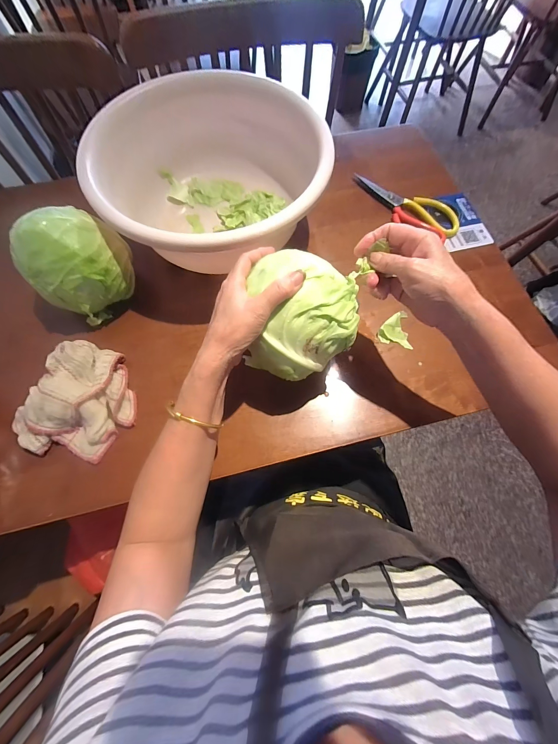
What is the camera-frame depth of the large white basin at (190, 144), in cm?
42.6
